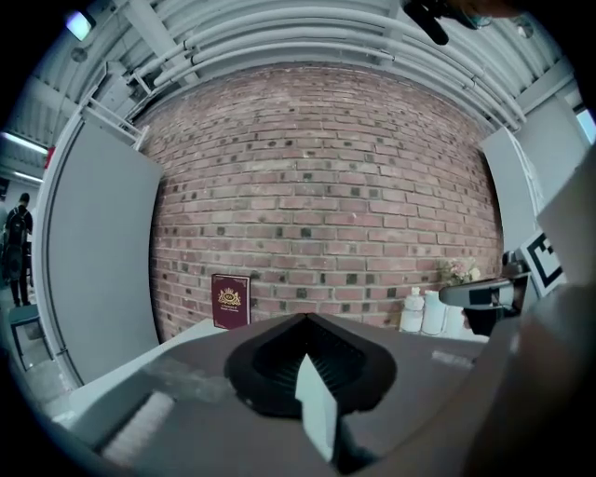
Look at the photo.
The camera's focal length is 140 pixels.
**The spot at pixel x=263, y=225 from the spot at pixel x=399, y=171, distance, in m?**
Roughly 0.644 metres

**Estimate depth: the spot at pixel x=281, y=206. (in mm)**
Roughly 538 millimetres

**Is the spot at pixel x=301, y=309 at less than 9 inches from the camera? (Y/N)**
N

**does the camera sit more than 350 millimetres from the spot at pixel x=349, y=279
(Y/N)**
Y

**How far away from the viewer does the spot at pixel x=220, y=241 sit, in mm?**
Roughly 546 millimetres

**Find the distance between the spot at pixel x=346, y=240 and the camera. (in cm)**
Roughly 51.8 centimetres

